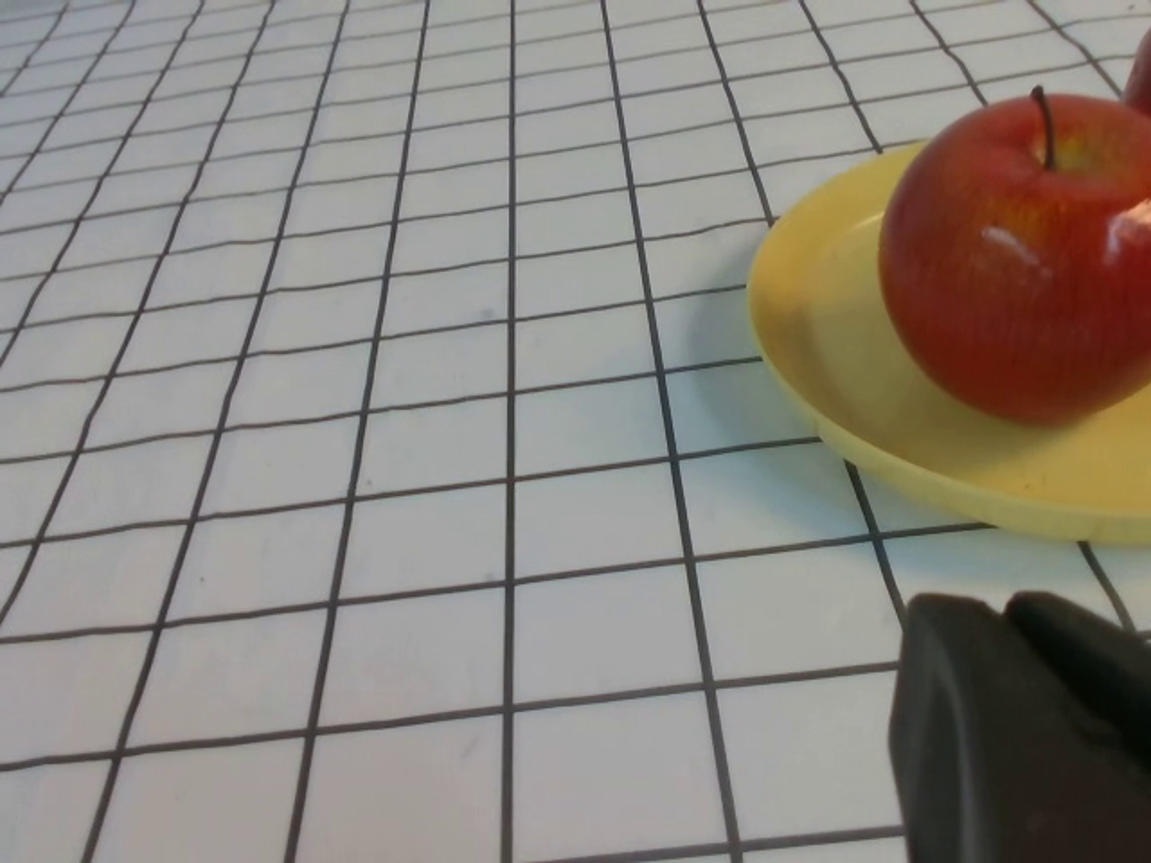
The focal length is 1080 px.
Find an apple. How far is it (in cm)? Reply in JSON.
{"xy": [1026, 252], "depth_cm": 25.3}
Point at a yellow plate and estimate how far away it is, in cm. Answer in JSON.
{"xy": [846, 378], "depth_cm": 32.9}
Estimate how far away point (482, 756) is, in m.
0.258
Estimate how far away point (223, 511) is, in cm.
33.5
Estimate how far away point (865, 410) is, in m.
0.318
